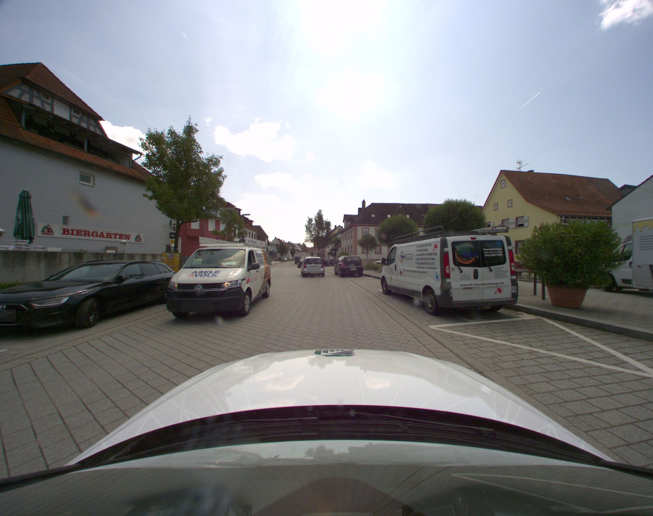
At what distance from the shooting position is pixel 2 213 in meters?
12.6

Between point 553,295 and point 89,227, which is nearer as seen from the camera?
point 553,295

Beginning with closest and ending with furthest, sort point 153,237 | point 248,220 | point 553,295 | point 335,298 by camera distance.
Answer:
point 553,295 < point 335,298 < point 153,237 < point 248,220

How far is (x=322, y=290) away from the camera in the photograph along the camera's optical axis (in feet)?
36.8

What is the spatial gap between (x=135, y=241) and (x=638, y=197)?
41022 mm

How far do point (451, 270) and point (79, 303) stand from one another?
8095mm

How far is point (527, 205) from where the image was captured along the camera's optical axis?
28395mm

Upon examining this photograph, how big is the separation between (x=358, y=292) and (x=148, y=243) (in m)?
19.3

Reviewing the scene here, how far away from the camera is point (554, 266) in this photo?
241 inches

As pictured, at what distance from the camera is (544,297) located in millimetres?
7362

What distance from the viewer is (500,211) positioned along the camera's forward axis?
31947 millimetres

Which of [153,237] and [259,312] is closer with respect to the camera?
[259,312]

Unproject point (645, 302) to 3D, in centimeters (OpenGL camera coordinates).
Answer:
(931, -134, -722)

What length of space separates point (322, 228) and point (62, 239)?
32329mm

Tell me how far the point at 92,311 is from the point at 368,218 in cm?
4059

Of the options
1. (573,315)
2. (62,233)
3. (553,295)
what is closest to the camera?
(573,315)

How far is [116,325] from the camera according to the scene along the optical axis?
563cm

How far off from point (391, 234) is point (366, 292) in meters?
9.67

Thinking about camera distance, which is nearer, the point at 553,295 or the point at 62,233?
the point at 553,295

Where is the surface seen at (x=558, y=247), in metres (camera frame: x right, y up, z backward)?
(5.73, 0.23, -6.15)

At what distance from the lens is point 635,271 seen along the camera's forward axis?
28.9 feet

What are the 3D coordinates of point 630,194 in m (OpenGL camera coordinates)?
(25.52, 5.18, -20.81)

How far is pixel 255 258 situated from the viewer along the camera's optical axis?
8349 mm
